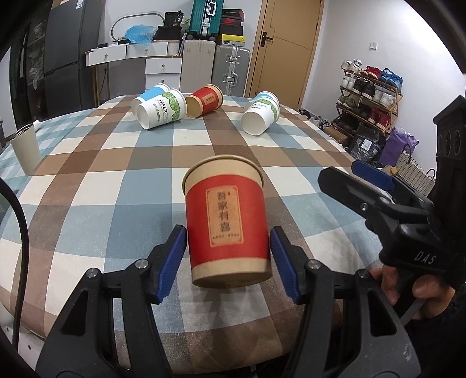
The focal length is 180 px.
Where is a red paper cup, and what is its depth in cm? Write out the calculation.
Pixel: (222, 188)
Opposite edges: (187, 224), (266, 217)
Apparent size = √((266 - 187)² + (224 - 217)²) = 79 px
True size ≈ 5.3 cm
Distance from the camera = focal length × true size / apparent size = 180 × 5.3 / 79 = 12.1 cm
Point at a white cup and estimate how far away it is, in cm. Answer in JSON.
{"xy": [165, 108], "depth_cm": 30.3}
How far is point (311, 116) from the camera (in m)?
2.183
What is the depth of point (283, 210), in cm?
20.2
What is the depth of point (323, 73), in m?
1.899
